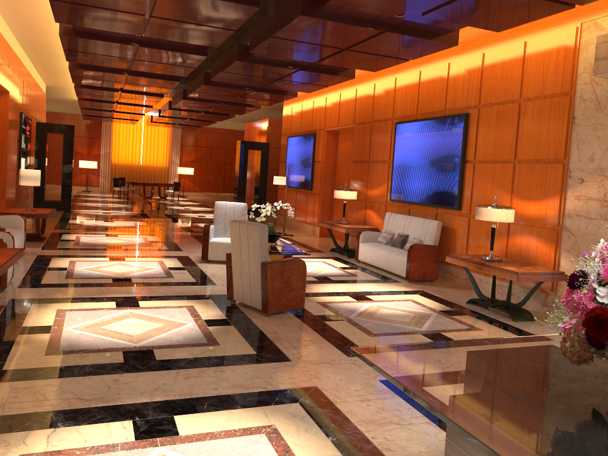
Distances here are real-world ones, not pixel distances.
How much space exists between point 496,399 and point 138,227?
11574 millimetres

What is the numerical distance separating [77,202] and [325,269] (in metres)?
13.5

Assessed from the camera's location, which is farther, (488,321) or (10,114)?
(10,114)

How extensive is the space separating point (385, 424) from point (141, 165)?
25.6 m

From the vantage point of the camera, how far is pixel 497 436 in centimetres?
158

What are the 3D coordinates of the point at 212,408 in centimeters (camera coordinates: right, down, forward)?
(-57, 126, 329)

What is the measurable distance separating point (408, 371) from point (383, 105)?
8.62m

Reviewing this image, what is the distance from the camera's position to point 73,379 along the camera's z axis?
358 cm

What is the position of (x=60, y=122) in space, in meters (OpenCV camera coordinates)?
(-11.77, -4.08, 25.46)

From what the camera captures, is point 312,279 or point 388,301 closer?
point 388,301

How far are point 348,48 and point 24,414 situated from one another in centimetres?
588

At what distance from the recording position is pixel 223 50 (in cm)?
1180

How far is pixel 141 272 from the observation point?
7317mm

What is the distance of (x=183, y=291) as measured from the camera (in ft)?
20.8

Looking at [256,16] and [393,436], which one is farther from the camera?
[256,16]

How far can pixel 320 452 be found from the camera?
2845 mm

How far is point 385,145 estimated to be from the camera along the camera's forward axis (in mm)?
10084

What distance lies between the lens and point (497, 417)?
1.71m

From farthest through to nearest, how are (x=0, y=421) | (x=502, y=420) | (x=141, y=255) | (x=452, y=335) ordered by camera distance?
1. (x=141, y=255)
2. (x=452, y=335)
3. (x=0, y=421)
4. (x=502, y=420)

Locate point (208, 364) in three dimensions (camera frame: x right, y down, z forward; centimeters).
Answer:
(-73, 120, 403)

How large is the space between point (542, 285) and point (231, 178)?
23513 millimetres

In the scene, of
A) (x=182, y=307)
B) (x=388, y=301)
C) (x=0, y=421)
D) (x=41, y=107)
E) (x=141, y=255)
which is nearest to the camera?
(x=0, y=421)

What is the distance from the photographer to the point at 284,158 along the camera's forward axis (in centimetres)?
1543
